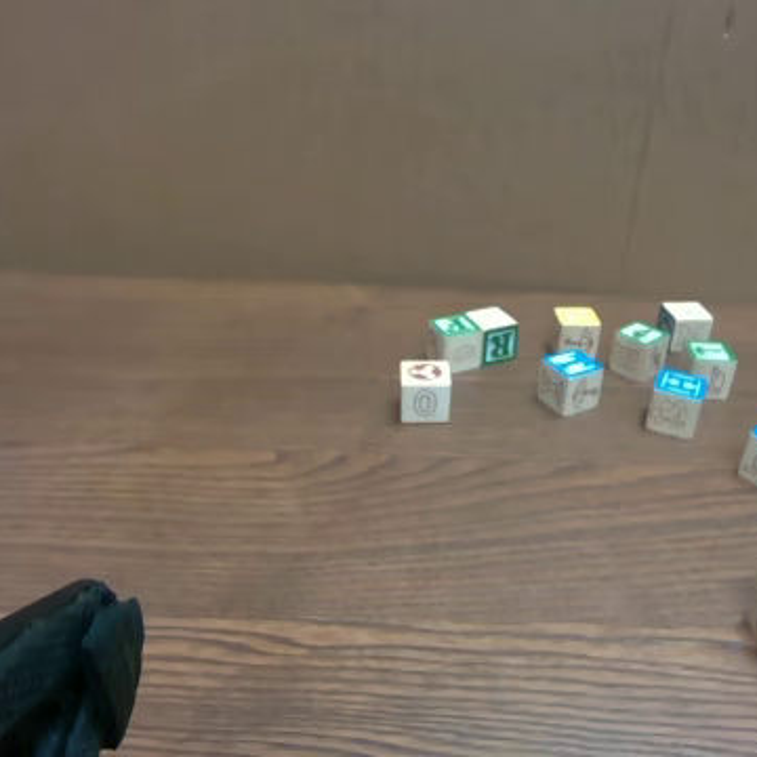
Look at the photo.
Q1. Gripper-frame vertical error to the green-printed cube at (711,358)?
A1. down 117 mm

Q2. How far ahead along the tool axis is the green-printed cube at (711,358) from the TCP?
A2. 350 mm

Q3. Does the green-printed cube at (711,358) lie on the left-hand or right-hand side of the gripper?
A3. right

